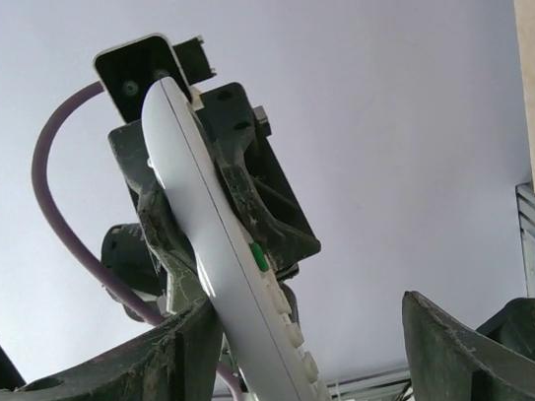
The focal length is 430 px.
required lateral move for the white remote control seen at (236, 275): Left.
